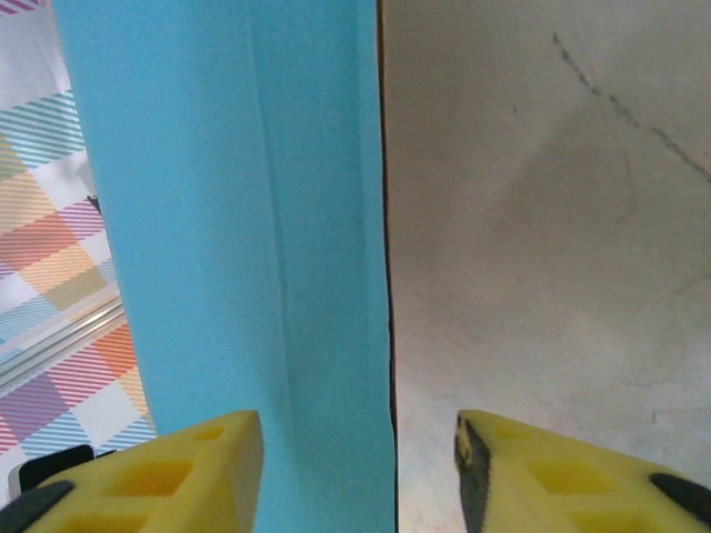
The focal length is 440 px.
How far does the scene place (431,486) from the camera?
259mm

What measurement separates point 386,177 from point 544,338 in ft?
0.21

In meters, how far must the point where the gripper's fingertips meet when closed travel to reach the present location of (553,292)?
0.06

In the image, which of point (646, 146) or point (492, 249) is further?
point (492, 249)

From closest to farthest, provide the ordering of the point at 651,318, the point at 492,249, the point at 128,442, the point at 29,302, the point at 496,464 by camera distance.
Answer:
the point at 496,464, the point at 651,318, the point at 492,249, the point at 29,302, the point at 128,442

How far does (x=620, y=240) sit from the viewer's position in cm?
8.6

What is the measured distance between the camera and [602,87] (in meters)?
0.07

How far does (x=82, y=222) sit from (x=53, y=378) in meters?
0.37

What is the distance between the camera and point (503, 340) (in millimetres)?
131

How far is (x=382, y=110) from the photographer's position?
117 millimetres

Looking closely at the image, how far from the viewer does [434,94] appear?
0.10 m

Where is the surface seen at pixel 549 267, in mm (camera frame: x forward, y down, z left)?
(103, 0, -47)

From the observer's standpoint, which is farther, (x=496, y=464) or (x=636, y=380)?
(x=636, y=380)

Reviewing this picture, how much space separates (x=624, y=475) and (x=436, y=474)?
0.647ft

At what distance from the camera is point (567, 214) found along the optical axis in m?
0.09

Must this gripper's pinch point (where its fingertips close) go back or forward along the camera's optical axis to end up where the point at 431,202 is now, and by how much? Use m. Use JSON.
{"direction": "forward", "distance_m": 0.029}

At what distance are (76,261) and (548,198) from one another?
75.0 centimetres

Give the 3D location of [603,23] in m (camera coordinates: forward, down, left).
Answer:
(0.068, -0.039, -0.040)

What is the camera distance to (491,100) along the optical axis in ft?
0.30

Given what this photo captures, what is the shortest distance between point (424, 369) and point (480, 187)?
97mm

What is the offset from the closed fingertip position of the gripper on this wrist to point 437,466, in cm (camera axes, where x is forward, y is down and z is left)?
(13.9, 7.1, -4.5)

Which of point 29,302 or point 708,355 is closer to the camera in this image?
point 708,355

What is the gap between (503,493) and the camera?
6.5 centimetres

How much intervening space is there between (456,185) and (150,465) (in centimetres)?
9.0

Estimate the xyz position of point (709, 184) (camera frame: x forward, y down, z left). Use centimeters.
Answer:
(6.9, -1.3, -5.8)

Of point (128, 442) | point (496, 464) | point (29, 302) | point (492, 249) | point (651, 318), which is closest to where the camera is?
point (496, 464)

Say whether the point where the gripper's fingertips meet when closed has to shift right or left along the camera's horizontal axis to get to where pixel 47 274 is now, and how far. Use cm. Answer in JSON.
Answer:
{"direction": "left", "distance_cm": 46.2}
